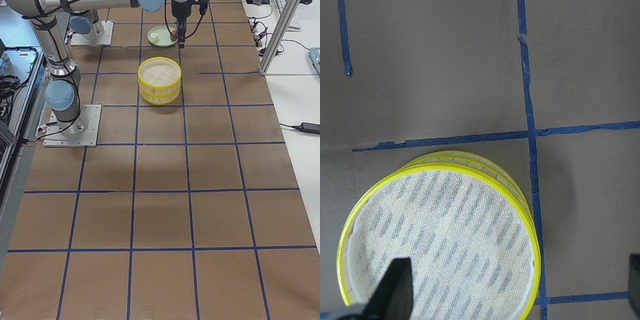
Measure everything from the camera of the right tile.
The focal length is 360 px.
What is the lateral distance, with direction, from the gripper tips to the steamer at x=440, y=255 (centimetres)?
left by 7.2 cm
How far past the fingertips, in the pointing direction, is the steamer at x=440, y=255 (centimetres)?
roughly 24.6 cm
